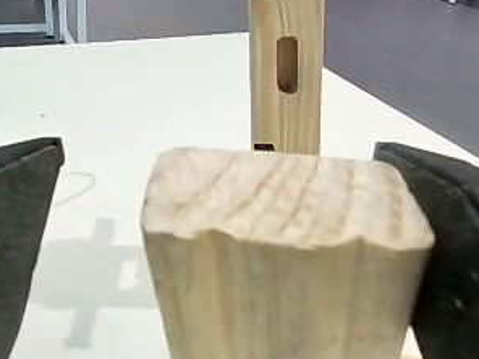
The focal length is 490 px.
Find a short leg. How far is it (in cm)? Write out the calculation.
Location: (282, 272)
Endpoints: (161, 313), (411, 313)
Size in the image = 411 - 161 = 250 px
Real size ≈ 3.9 cm
Distance = focal length · real size / size in the image = 490 · 3.9 / 250 = 7.6 cm
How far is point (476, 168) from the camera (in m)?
0.079
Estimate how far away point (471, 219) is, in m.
0.066
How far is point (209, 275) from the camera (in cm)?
7.1
